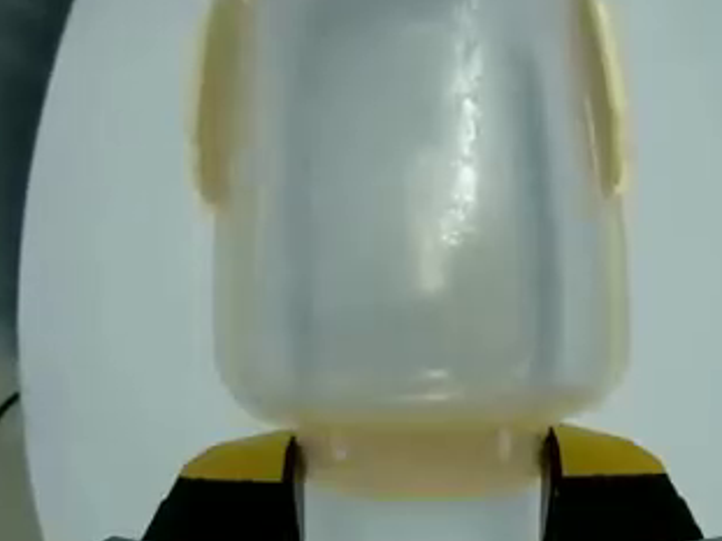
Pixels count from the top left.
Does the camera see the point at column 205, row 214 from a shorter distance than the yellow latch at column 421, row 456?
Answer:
no
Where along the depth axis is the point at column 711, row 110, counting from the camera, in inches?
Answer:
7.3
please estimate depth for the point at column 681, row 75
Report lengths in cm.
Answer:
19.0
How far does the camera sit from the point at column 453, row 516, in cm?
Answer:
18.8
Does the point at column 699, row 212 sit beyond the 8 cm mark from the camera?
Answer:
yes
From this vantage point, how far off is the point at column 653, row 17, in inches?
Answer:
7.6
